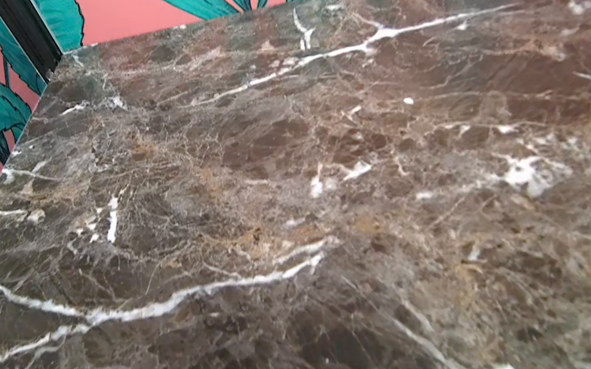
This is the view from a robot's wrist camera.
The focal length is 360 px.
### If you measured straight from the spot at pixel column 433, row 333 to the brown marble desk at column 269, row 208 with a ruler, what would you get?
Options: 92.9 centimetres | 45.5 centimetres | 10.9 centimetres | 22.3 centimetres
10.9 centimetres

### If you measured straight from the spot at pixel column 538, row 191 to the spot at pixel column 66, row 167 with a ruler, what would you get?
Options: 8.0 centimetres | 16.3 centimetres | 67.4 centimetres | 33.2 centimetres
33.2 centimetres

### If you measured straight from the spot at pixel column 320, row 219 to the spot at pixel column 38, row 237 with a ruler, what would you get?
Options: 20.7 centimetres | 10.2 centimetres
20.7 centimetres

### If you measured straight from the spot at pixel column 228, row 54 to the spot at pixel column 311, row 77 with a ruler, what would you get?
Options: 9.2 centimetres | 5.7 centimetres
9.2 centimetres

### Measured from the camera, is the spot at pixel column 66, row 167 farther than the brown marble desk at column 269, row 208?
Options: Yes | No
Yes

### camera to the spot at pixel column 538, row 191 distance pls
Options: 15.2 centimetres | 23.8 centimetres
23.8 centimetres

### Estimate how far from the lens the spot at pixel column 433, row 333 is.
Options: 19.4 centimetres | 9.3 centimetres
19.4 centimetres

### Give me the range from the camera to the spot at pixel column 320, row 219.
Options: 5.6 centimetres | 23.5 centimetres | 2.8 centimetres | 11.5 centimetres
23.5 centimetres

